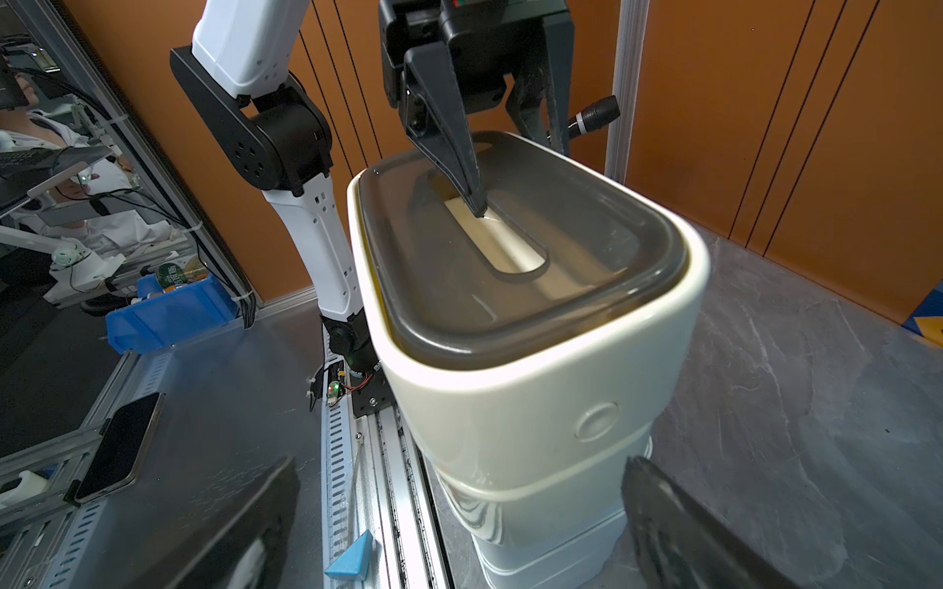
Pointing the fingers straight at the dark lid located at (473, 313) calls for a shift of 0.3 cm right and 3.6 cm up.
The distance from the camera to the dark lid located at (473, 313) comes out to 10.1 cm.
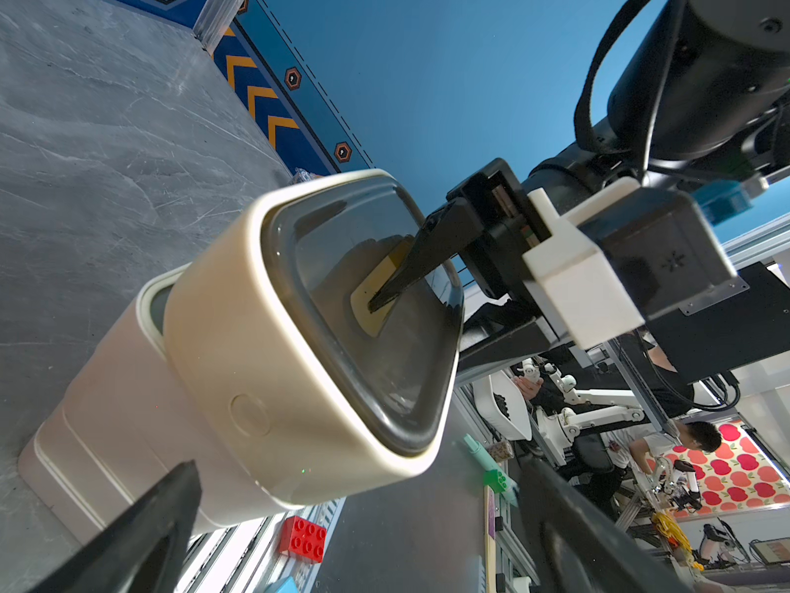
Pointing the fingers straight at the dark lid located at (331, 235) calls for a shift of 1.4 cm left and 4.2 cm up.
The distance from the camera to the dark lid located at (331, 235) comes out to 14.7 cm.
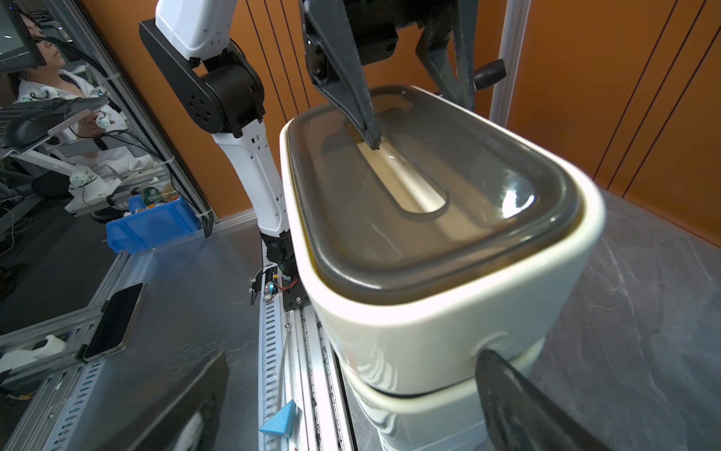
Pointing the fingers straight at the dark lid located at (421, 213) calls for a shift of 2.9 cm right and 4.2 cm up.
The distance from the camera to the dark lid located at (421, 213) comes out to 10.8 cm.
